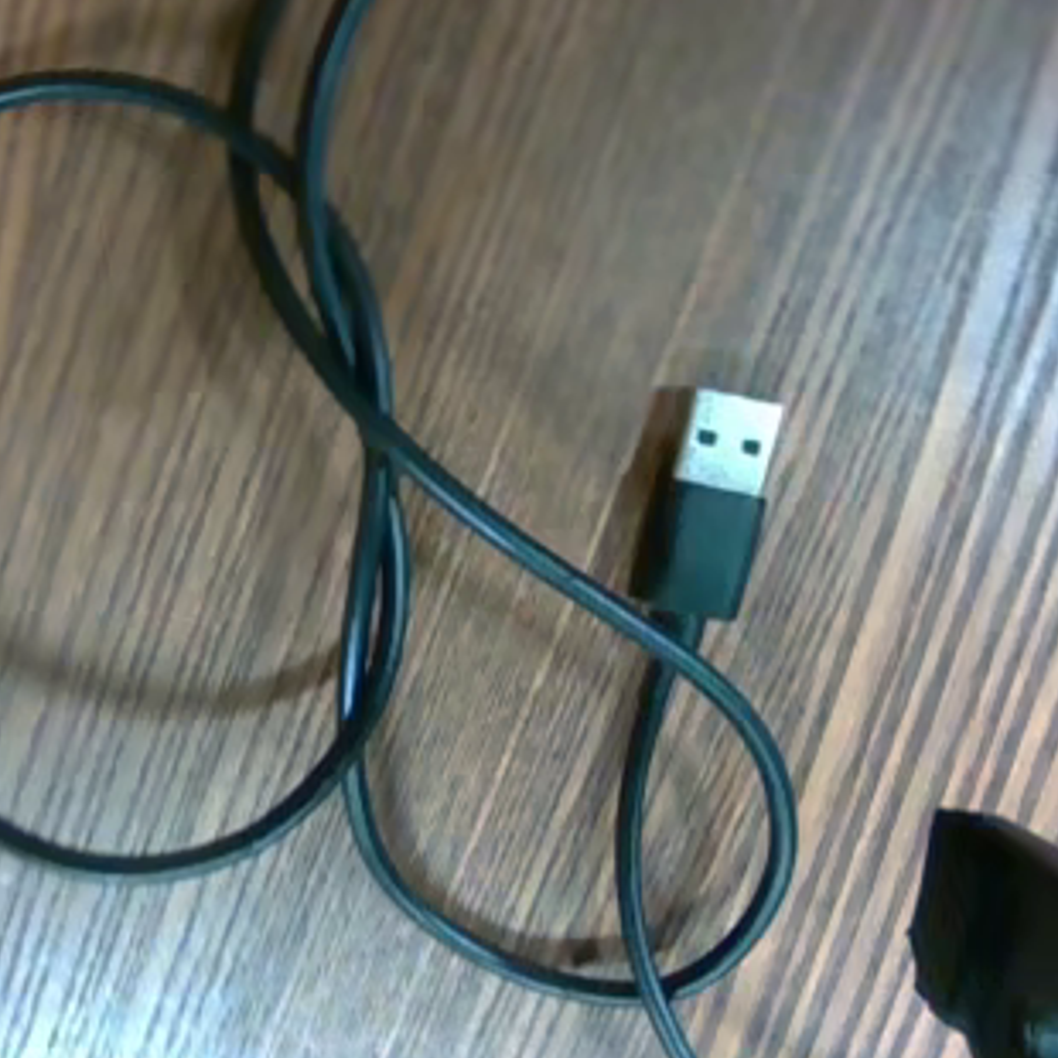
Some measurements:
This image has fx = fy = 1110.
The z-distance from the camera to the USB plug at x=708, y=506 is 5.7 inches.
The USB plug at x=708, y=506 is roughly 0.5 inches across.
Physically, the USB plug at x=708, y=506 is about 1.2 inches in length.
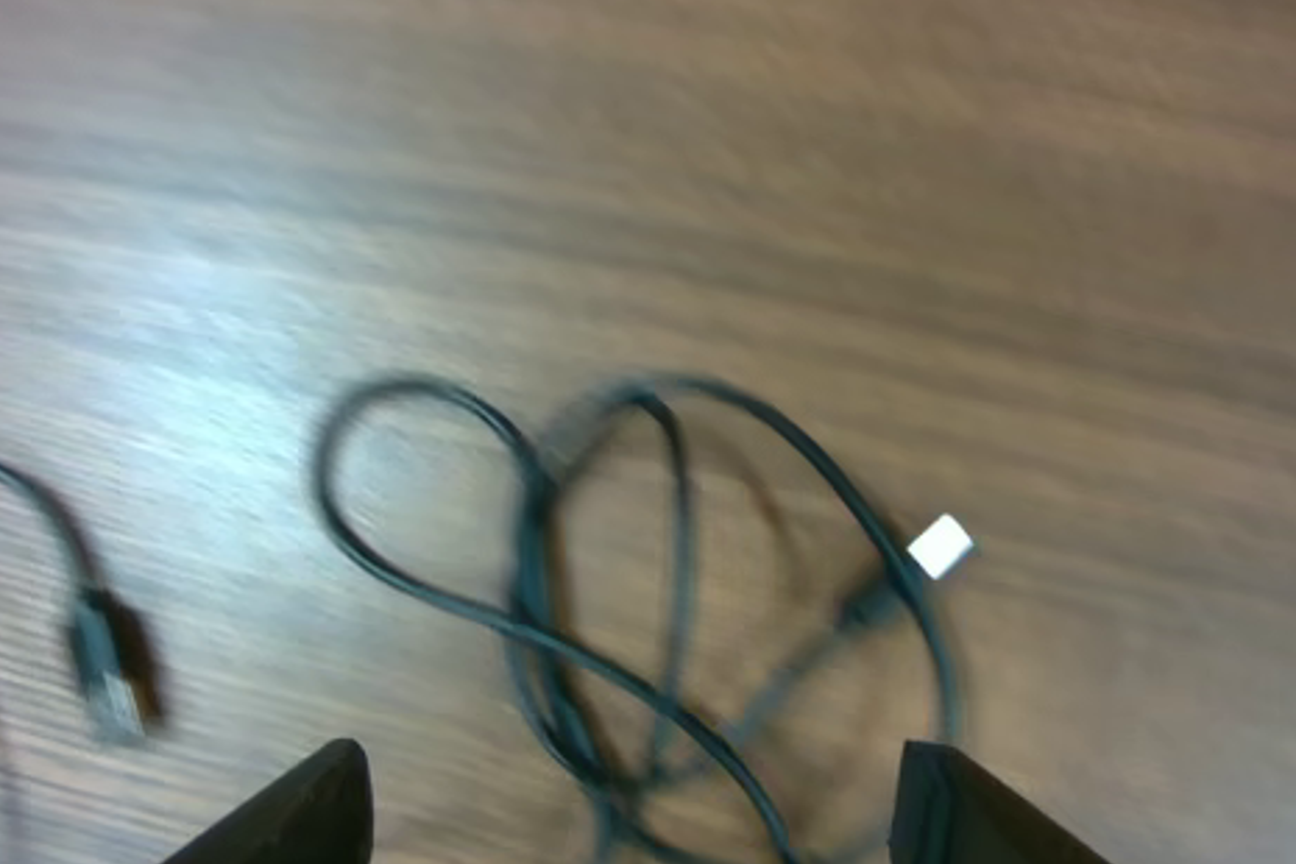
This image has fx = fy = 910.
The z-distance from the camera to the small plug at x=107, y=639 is 7.7 inches.
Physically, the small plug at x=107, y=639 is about 1.4 inches in length.
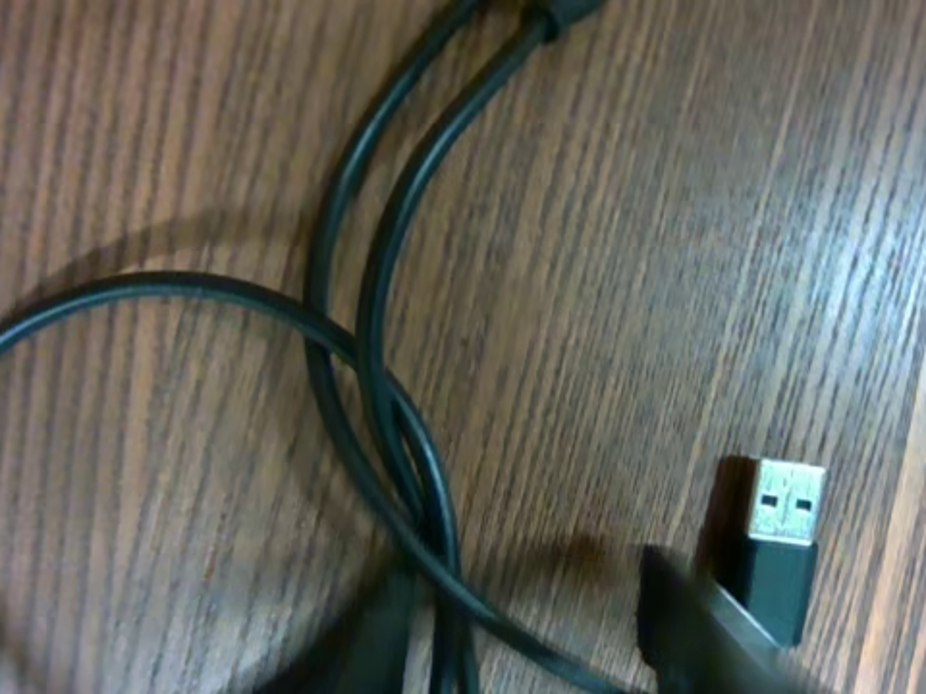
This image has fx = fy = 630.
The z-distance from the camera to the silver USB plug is 4.0 inches.
